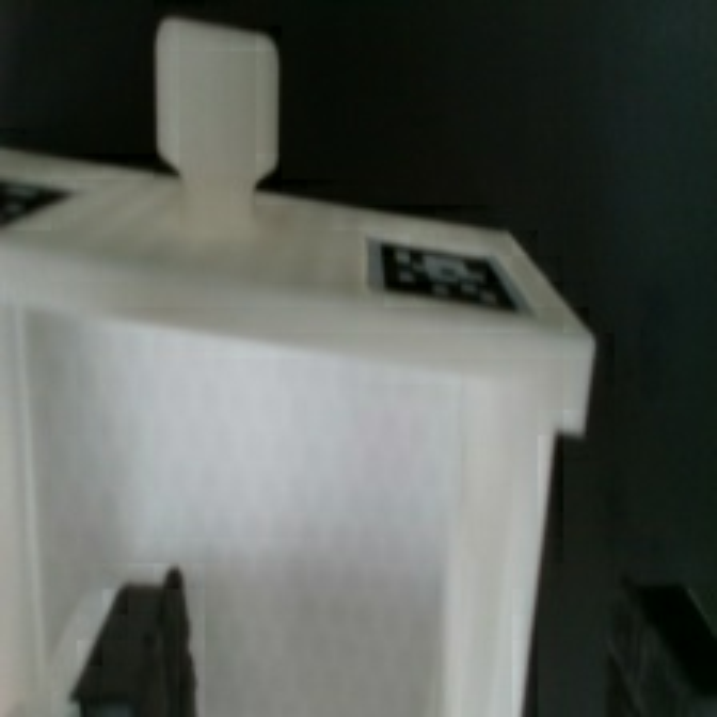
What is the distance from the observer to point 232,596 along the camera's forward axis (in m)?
0.121

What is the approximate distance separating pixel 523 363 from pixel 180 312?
0.149ft

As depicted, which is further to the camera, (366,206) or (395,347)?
(366,206)

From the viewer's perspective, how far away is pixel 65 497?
0.117 meters

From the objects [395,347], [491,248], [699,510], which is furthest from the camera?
[699,510]

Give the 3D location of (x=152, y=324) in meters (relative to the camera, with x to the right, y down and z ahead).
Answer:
(-0.028, -0.002, 0.067)

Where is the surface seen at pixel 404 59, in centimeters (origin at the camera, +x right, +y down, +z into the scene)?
(0.8, -3.4, 10.3)

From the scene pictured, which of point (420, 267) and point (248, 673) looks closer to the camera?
point (420, 267)

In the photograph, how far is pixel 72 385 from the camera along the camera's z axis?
0.112 m

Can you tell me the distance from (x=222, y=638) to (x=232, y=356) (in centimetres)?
4.1

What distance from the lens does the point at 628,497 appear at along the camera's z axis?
4.67 inches

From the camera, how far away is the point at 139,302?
6.6cm

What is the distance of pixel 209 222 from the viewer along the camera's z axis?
0.081 metres

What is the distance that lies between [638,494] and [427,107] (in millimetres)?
71

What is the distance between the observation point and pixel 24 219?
0.075 m

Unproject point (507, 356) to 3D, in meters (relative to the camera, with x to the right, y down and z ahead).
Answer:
(0.019, 0.000, 0.068)

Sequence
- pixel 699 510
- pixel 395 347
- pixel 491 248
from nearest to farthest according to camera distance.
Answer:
1. pixel 395 347
2. pixel 491 248
3. pixel 699 510

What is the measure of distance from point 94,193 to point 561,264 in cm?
9.3

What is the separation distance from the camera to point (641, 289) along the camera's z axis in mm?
111

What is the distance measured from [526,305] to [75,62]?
0.304ft

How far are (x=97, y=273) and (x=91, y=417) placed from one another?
57 mm

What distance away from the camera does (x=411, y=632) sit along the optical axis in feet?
0.404

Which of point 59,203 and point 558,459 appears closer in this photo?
point 59,203
